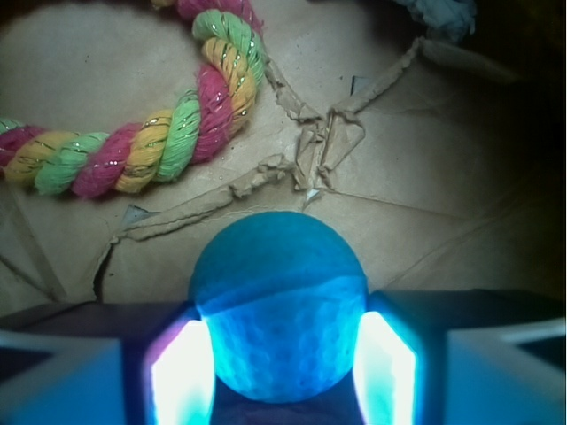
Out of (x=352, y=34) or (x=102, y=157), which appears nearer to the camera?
(x=102, y=157)

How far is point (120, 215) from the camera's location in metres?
0.09

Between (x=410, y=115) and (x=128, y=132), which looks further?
(x=410, y=115)

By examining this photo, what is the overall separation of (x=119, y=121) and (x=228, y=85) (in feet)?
0.12

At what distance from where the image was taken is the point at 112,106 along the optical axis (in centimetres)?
9.0

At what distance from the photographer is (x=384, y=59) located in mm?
99

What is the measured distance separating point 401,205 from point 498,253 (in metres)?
0.04

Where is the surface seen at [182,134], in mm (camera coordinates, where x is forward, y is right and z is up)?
(77, -23, 22)

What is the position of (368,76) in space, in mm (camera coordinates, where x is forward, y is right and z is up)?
(98, 34, 48)

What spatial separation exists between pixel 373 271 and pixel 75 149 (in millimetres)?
96

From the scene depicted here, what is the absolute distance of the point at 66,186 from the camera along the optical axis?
76 mm

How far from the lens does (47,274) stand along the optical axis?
8.5 centimetres

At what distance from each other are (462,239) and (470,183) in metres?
0.02

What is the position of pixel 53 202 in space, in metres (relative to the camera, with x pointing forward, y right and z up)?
(0.085, -0.065, 0.004)

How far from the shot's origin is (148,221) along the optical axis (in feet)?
0.29

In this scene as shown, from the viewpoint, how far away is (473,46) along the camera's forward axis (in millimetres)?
95

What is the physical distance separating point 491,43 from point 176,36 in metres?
0.11

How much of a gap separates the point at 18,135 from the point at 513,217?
6.28 inches

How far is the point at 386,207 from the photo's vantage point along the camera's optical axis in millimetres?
97

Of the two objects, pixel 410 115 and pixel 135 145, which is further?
pixel 410 115

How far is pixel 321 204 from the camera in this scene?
0.312 ft
